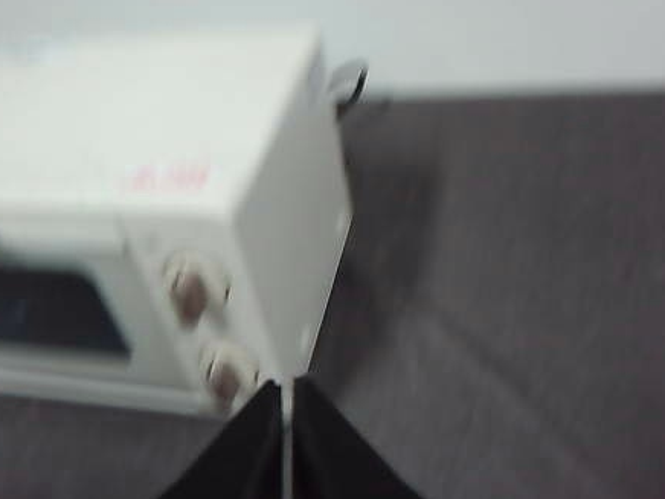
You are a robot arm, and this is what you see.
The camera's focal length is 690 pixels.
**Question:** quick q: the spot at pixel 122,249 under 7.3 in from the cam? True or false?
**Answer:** False

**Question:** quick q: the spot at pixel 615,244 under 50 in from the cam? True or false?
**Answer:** True

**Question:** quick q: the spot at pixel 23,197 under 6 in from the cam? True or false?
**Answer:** False

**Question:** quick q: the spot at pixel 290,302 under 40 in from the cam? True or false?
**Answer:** True

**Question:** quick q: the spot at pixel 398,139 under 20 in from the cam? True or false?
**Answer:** False

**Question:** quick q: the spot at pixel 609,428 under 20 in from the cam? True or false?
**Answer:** True

